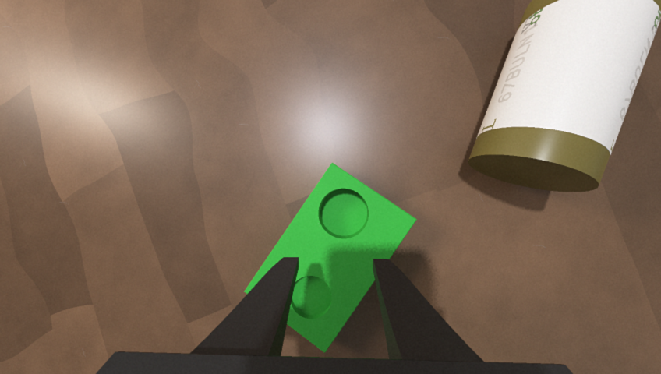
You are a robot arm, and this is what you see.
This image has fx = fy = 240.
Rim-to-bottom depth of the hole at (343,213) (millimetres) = 12
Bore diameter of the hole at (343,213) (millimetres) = 32
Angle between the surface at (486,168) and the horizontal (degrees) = 90
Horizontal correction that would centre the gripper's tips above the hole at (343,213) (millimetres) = 19
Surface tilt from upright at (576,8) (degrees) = 50
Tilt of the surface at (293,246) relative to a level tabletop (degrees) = 0
